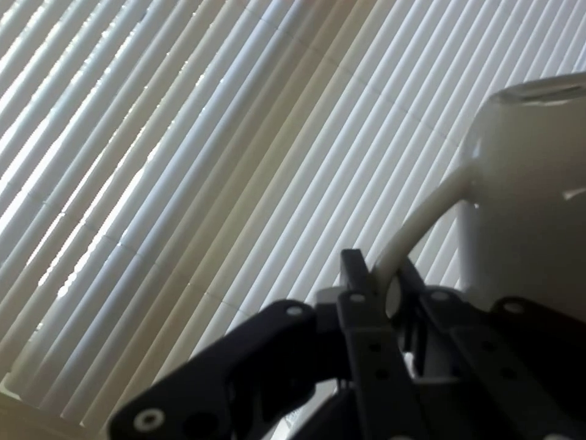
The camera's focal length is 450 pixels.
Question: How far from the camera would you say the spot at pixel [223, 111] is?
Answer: I'd estimate 21.0 in.

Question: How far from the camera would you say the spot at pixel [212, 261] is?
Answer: I'd estimate 21.1 in.

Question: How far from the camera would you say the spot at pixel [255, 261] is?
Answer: I'd estimate 21.6 in.

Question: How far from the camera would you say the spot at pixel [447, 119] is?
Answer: I'd estimate 23.8 in.

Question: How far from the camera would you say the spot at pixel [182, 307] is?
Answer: I'd estimate 20.9 in.

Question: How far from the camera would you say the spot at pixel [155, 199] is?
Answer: I'd estimate 20.6 in.

